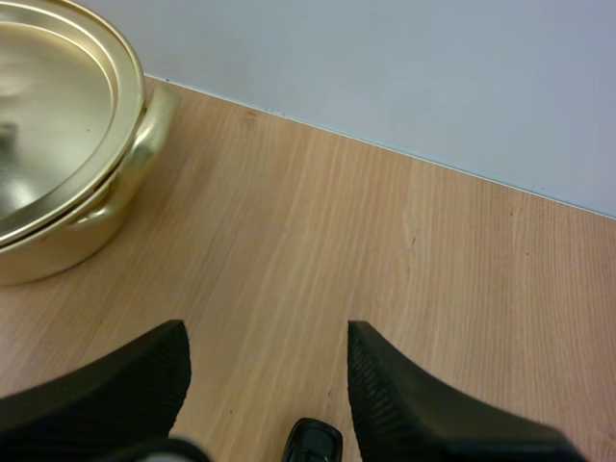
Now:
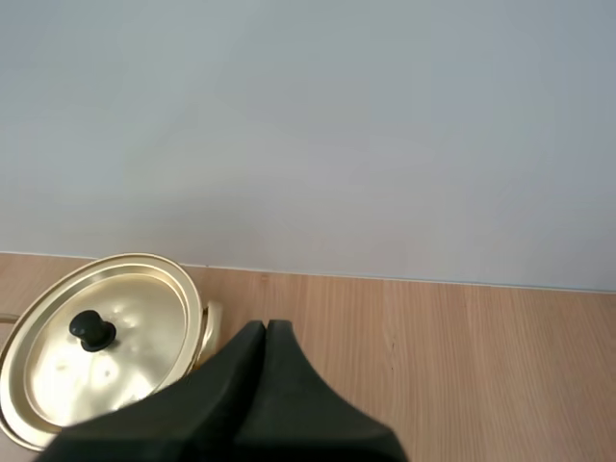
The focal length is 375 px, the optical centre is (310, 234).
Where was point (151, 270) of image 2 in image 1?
[72, 32]
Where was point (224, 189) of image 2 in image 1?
out of view
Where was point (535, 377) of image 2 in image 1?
[583, 318]
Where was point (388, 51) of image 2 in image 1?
out of view
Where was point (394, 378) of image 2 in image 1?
[408, 283]
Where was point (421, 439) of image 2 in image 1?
[432, 366]
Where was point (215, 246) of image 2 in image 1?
[186, 43]
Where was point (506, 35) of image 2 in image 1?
out of view
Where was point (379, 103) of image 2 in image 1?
out of view
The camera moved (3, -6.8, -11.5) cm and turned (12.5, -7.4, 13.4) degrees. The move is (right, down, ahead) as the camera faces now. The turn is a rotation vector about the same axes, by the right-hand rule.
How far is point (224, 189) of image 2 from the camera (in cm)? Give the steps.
Match in image 1: out of view, so can't triangulate
Depth by eye ≈ 33.2 cm
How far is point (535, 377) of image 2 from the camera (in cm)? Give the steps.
Match in image 1: (583, 318)
Lens distortion: small
Without the rotation = (583, 318) rotated by (-12.5, 7.4, -13.4) degrees = (711, 338)
Shift in x = 711 − 535 = 176 px
Pixels from centre = 711 − 310 = 401 px
Depth = (focal length × move right − pixels from centre × move ahead) ÷ shift = (375 × 3 − 401 × (-11.5)) ÷ 176 = (1125 − (-4611.5)) ÷ 176 = 5736.5 ÷ 176 = 32.6 cm
